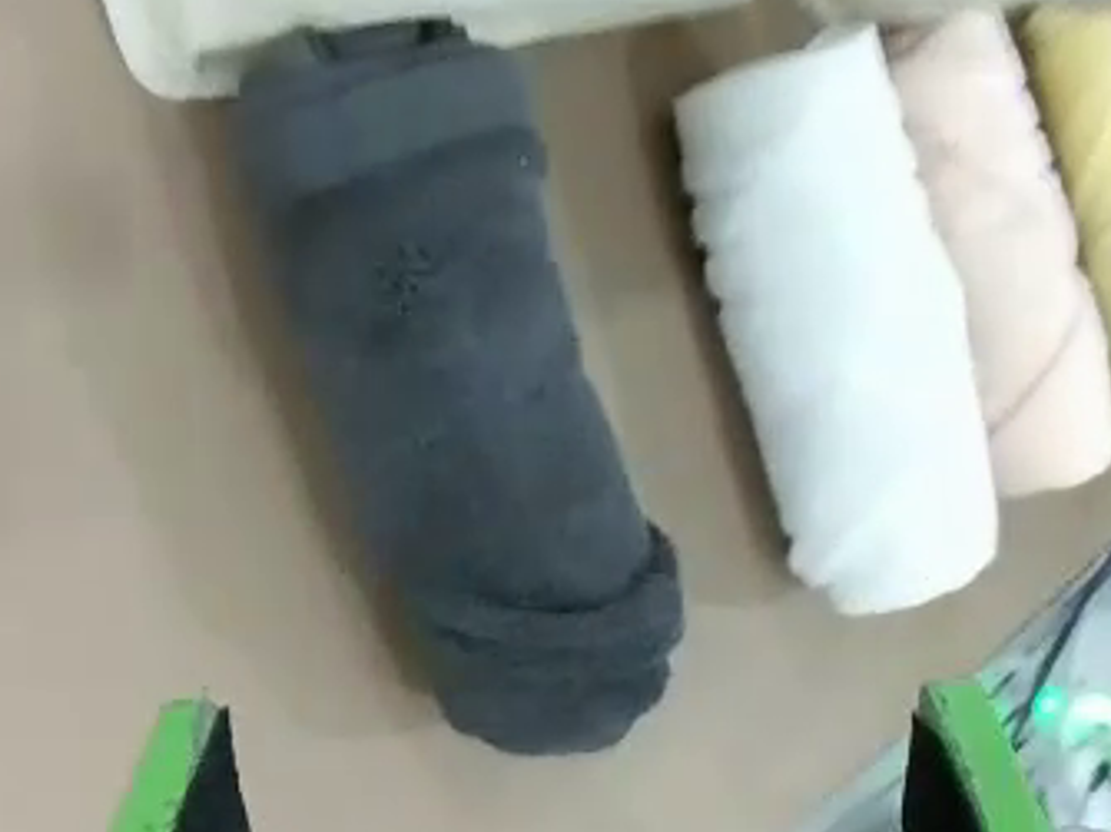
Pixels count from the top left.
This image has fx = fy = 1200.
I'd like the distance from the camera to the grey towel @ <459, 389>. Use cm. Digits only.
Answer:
29.7
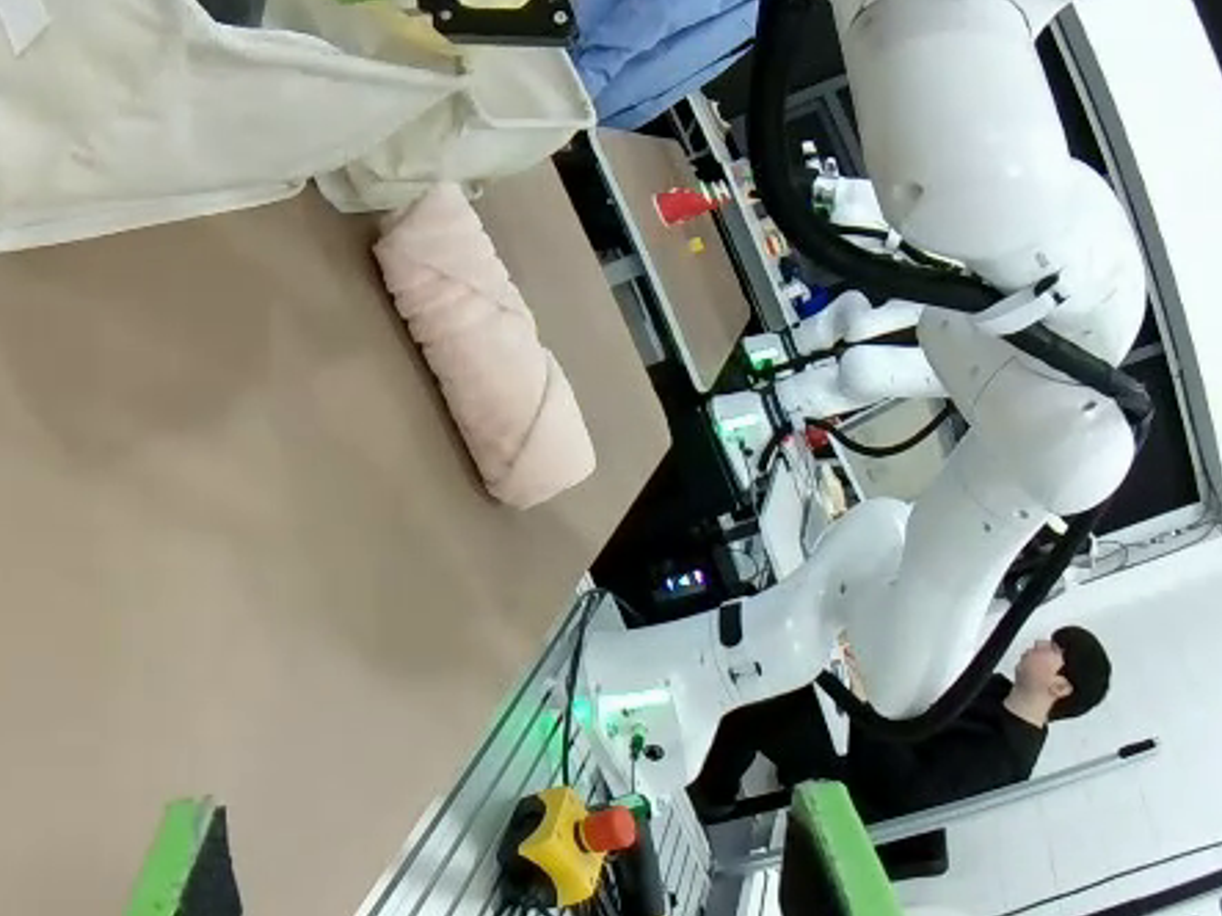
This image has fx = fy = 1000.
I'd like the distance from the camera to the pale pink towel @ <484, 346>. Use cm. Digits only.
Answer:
62.5
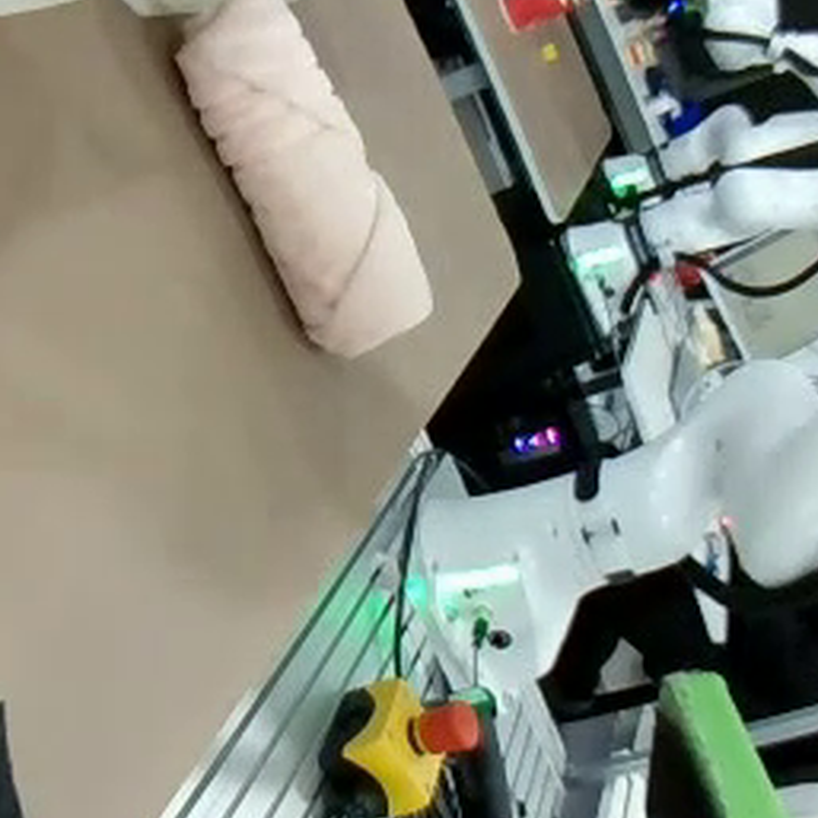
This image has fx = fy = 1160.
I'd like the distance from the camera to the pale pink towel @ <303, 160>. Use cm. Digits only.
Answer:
62.4
